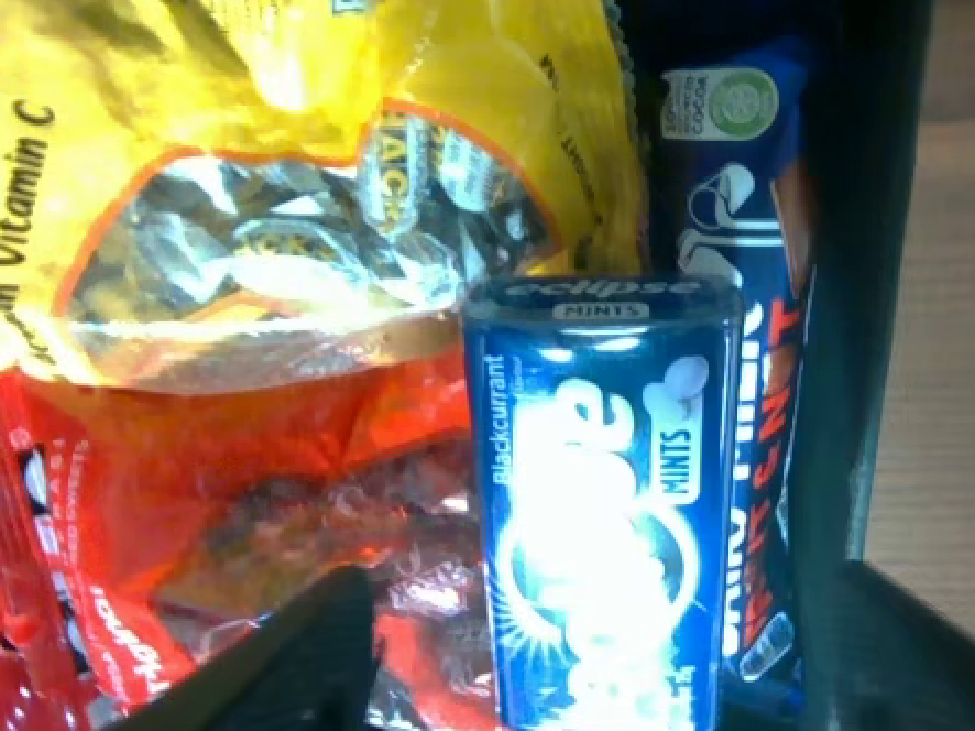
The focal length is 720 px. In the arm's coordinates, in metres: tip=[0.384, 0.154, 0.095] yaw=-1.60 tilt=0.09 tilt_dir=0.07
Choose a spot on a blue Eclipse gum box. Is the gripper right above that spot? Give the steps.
Blue Eclipse gum box: at (599, 353)
Spot straight below the gripper: (590, 542)
Offset right in the image: about 0.001 m
Offset up in the image: about 0.032 m
Image right, in the arm's axes = (cos(yaw), sin(yaw)) = (cos(-1.60), sin(-1.60)) = (-0.029, -1.000)
Image up, in the arm's axes = (-sin(yaw), cos(yaw)) = (1.000, -0.029)
Move = offset right * image right + offset up * image up = 0.001 * (-0.029, -1.000) + 0.032 * (1.000, -0.029) = (0.032, -0.002) m
Goal = tip + move = (0.384, 0.154) + (0.032, -0.002) = (0.416, 0.152) m
Distance to move = sqrt(0.032^2 + (-0.002)^2) = 0.032 m
Lined up (within 0.02 m)? 0.032 >= 0.02, so no
